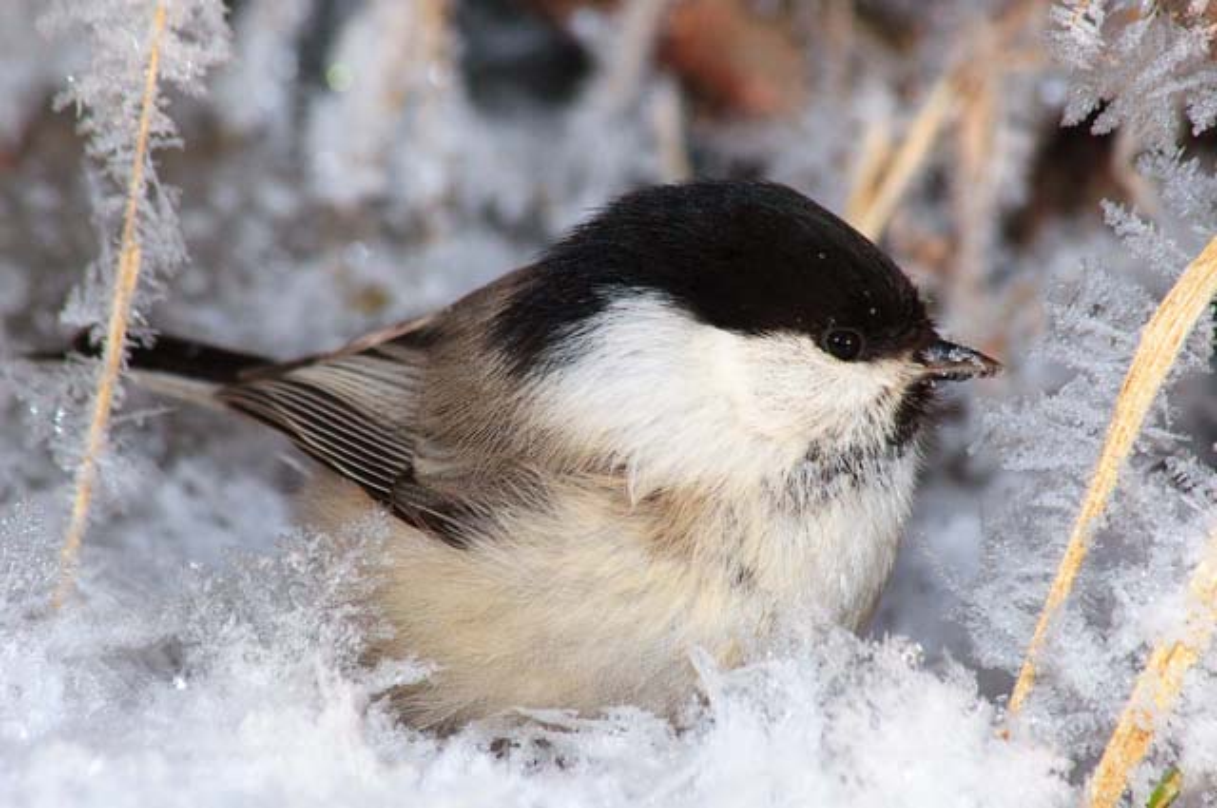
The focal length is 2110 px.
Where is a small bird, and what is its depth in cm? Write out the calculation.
Pixel: (618, 447)
Endpoints: (314, 523), (984, 356)
Size in the image = √((984 - 314)² + (523 - 356)²) = 690 px
Real size ≈ 7.6 cm
Distance = focal length · real size / size in the image = 2110 · 7.6 / 690 = 23.2 cm
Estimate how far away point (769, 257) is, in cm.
22.9
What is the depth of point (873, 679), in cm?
20.8
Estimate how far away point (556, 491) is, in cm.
23.3
